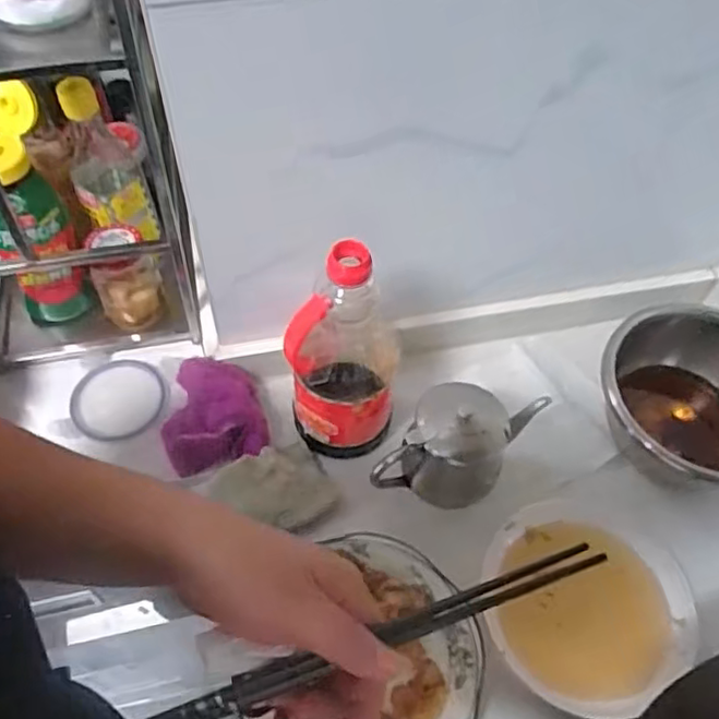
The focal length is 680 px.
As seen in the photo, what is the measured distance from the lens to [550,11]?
18.38 inches

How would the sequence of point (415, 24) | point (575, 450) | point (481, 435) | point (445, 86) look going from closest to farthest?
point (415, 24), point (445, 86), point (481, 435), point (575, 450)

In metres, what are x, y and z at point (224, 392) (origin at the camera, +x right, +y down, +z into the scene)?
(-0.139, 0.033, 0.693)

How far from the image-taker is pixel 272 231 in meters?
0.613

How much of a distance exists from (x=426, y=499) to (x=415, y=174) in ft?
1.011

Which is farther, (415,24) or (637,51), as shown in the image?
(637,51)

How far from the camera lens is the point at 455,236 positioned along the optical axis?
25.14 inches

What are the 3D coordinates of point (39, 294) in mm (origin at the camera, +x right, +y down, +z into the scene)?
(-351, -72, 738)

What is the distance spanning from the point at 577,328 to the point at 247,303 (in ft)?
1.267

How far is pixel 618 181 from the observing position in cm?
62.3

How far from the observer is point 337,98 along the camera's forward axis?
0.501 metres

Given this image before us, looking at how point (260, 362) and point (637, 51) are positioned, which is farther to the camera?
point (260, 362)

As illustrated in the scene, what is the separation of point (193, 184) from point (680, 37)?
39.3cm

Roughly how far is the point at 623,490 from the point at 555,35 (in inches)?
16.81

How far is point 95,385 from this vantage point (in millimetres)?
748

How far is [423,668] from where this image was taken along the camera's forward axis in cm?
57.3

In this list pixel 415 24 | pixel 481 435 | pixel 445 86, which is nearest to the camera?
pixel 415 24

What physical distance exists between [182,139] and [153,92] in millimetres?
41

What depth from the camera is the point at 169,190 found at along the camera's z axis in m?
0.617

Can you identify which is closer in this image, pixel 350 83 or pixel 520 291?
pixel 350 83

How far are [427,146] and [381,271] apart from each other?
0.476 feet

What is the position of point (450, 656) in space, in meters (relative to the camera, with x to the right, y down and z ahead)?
(0.075, 0.250, 0.584)

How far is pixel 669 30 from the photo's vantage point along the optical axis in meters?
0.504
